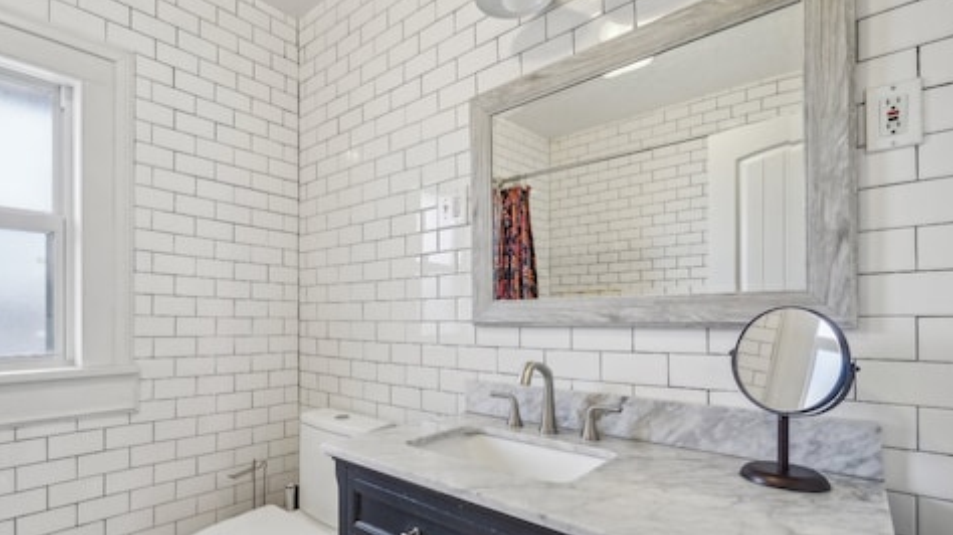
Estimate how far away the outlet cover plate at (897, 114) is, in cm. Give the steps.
Opposite edges: (894, 82), (894, 148)
Actual size: about 13.0 cm
Size in the image = 148 - 82 = 66 px
Focal length: about 480 px
Depth = focal length * actual size / size in the image = 480 * 13.0 / 66 = 94.5 cm
